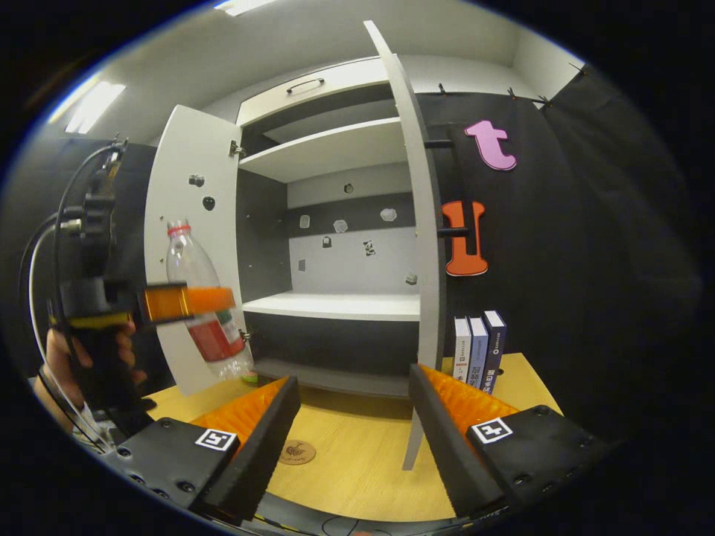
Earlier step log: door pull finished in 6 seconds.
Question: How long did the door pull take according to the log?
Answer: 6 seconds

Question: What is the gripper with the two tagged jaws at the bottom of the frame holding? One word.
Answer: Nothing

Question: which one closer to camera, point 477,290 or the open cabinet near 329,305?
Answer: the open cabinet near 329,305

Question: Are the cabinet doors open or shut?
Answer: Both wide open

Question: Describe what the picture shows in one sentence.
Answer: A wide-angle gripper view of a white and grey cabinet on a light wood surface, with another gripper at left by a clear plastic bottle, and books and large letter cutouts at right.

